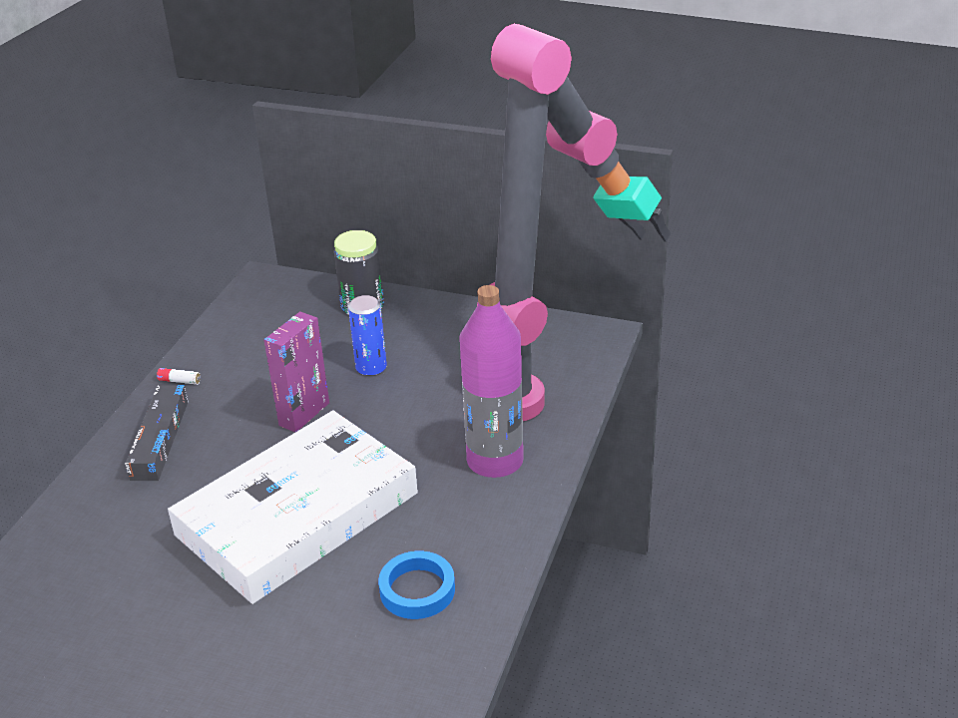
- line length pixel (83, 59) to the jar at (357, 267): 3.36 m
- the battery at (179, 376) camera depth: 2.09 m
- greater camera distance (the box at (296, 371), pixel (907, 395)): pixel (907, 395)
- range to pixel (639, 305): 2.32 m
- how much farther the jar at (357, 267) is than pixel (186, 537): 0.40 m
